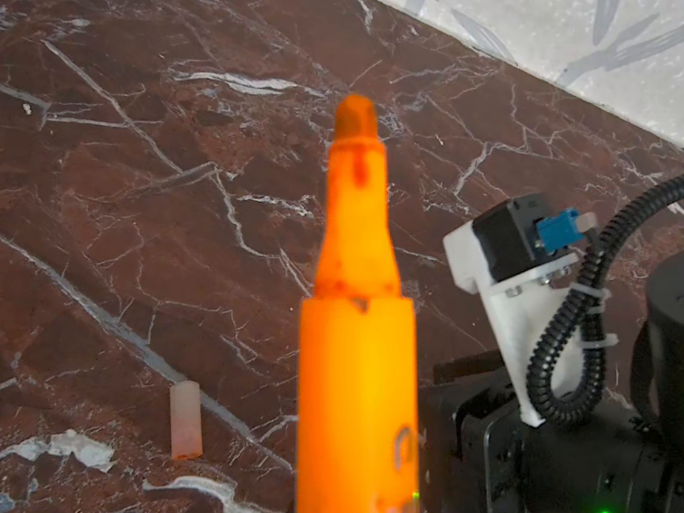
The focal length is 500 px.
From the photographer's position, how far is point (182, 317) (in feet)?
1.011

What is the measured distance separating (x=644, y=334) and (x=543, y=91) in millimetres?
447

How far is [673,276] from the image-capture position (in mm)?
159

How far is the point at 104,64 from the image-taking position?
1.239 ft

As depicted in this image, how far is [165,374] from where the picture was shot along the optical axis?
0.952 feet

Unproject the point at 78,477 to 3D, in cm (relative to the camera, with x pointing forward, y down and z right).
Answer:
(25.6, 10.2, -13.1)

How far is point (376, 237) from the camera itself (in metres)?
0.062

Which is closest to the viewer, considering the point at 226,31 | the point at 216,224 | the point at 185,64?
the point at 216,224

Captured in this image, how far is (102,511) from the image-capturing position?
25.3 cm

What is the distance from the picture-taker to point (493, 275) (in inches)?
8.71

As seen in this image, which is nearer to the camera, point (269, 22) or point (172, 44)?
point (172, 44)

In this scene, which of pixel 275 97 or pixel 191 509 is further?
pixel 275 97

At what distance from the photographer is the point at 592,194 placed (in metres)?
0.493

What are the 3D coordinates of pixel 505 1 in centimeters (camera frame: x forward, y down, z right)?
(54.6, -26.8, 18.4)

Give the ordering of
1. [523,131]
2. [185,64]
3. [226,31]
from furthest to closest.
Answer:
[523,131]
[226,31]
[185,64]

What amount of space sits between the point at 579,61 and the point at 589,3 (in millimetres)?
67

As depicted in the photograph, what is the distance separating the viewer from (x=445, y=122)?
0.471m

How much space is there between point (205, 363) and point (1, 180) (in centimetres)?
16.5

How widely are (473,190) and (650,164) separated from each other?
262 millimetres

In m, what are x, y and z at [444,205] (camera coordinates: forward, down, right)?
(0.421, -0.042, 0.088)

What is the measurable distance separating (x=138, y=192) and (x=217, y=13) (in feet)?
0.636

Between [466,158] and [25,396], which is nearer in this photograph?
[25,396]

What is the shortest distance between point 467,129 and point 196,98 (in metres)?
0.251
